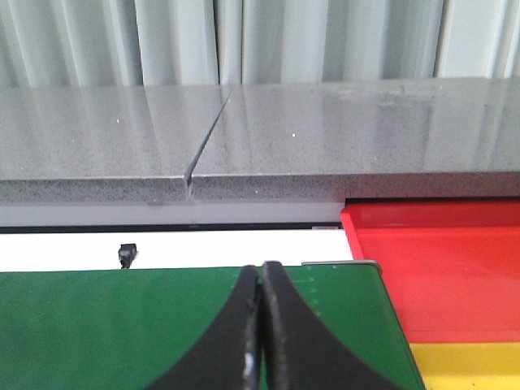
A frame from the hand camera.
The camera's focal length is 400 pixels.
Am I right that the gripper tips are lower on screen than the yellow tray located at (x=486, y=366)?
no
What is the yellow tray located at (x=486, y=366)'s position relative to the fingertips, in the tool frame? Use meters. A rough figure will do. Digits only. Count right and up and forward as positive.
[0.20, -0.21, 0.19]
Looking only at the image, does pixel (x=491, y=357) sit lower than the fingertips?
yes
